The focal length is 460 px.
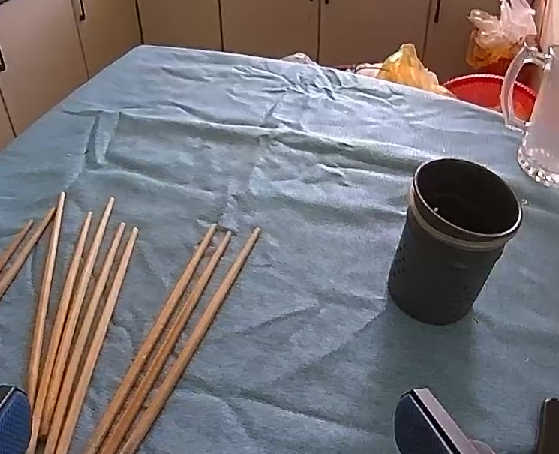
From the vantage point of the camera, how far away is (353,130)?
0.53m

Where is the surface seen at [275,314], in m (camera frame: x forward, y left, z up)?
(0.340, 0.002, -0.065)

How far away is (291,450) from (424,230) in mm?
164

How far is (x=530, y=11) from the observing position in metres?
1.02

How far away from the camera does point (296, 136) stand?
50.7 cm

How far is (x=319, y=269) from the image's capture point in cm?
37.5

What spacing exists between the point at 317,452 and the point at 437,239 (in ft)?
0.50

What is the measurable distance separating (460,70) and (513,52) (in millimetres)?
328

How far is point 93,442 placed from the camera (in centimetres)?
24.9

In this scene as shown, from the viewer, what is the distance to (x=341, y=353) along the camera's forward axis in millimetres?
318

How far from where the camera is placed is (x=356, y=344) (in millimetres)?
324

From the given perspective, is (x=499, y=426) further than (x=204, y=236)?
No

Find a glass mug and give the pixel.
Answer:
(556, 117)

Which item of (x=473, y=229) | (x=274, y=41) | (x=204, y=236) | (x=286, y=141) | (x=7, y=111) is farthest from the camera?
(x=274, y=41)

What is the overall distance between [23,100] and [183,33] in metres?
0.71

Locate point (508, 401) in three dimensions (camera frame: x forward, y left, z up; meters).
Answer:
(0.291, -0.172, -0.122)

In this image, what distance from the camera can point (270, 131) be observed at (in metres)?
0.51

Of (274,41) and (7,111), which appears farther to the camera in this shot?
(274,41)
